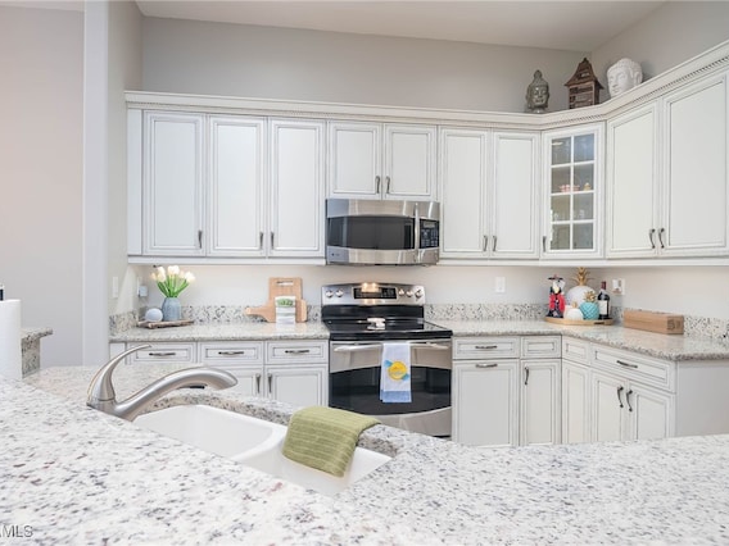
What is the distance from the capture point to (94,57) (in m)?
2.49

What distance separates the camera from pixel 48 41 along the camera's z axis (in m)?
3.17

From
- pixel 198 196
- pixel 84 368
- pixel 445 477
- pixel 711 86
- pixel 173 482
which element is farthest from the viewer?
pixel 198 196

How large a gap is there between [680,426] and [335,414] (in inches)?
79.8

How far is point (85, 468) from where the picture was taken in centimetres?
50

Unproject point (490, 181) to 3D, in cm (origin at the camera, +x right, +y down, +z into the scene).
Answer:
(94, -68, 336)

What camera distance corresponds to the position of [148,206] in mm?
2928

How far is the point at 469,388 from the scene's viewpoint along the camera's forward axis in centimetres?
297

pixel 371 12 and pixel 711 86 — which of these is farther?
pixel 371 12

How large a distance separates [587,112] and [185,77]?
292cm

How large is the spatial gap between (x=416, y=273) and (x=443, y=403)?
1.05 meters

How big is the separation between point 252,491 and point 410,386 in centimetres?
246

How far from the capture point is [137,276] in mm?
3112

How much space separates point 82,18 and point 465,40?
9.51 ft

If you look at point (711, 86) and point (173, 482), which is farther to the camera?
point (711, 86)

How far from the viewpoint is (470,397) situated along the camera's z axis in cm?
297

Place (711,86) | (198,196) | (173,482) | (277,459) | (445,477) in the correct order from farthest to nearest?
(198,196), (711,86), (277,459), (445,477), (173,482)

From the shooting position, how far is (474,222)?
3340 mm

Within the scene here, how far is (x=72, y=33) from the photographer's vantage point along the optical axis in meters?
3.21

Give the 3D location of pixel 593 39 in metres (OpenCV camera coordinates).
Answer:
(1.81, -1.85, 3.58)

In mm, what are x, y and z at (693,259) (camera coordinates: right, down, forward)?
(1785, -73, 2468)

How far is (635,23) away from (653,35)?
0.75 feet

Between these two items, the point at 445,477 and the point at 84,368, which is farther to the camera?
the point at 84,368
